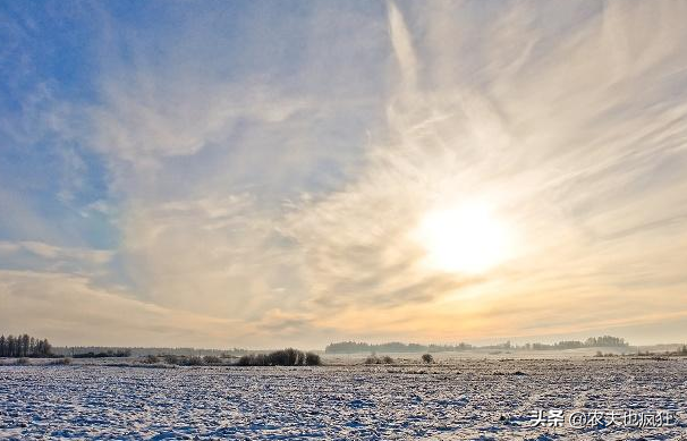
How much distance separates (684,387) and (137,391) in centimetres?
3449

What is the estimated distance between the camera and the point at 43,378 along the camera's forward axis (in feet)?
150

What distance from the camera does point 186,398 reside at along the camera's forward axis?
27.8 meters

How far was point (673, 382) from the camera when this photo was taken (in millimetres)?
34156

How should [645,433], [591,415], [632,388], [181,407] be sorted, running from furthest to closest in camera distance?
1. [632,388]
2. [181,407]
3. [591,415]
4. [645,433]

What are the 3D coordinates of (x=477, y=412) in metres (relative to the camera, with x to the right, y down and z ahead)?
(5.71, 8.15, 20.83)

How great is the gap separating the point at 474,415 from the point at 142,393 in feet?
68.4

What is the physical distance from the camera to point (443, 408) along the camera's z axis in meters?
22.2

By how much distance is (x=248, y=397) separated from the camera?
2847 cm

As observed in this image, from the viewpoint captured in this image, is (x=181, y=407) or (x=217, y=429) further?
(x=181, y=407)

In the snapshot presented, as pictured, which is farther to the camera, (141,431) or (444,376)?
(444,376)

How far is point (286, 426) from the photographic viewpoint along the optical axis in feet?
59.1

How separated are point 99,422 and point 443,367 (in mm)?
56146

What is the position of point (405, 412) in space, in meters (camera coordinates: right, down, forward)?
(2.69, 8.34, 21.31)

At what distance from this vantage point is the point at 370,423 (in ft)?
60.2

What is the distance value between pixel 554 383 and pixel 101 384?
33.9 m

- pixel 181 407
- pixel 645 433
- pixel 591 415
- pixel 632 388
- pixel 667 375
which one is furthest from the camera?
pixel 667 375

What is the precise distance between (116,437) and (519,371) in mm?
46900

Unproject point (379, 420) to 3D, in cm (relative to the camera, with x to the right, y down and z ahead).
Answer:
(140, 780, 1914)

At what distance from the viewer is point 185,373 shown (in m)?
55.6

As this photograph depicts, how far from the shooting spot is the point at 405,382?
39.3 metres

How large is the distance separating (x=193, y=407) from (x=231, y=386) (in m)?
14.1

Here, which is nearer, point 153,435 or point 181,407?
point 153,435
